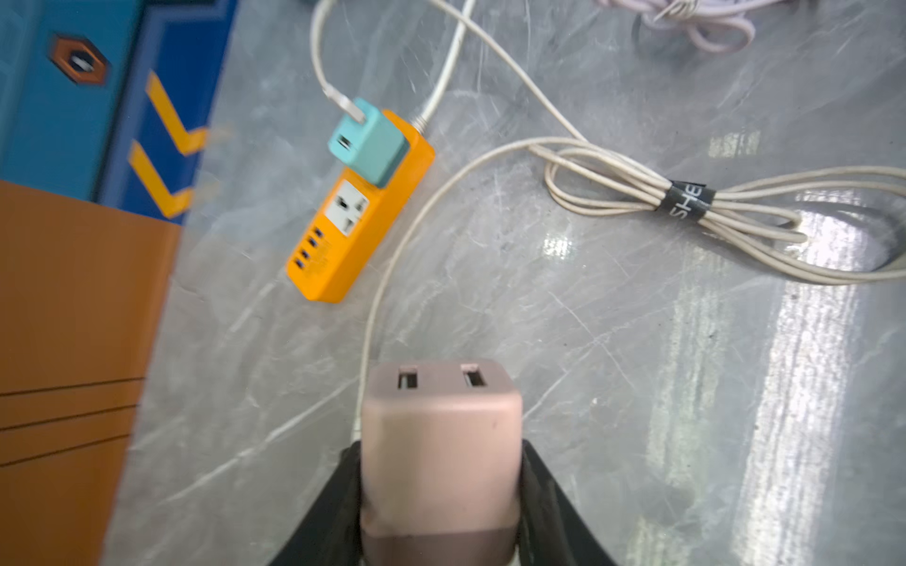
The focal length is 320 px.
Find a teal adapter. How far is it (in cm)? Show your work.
Position in the image: (369, 146)
Edges: (350, 168), (387, 118)
Apparent span = sqrt((387 - 350)^2 + (168 - 118)^2) = 62 px
Physical span: about 4.0 cm
Depth = focal length * physical span / apparent span = 320 * 4.0 / 62 = 20.6 cm
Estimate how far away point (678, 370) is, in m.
0.185
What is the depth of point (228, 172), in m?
0.387
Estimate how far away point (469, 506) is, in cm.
7.4
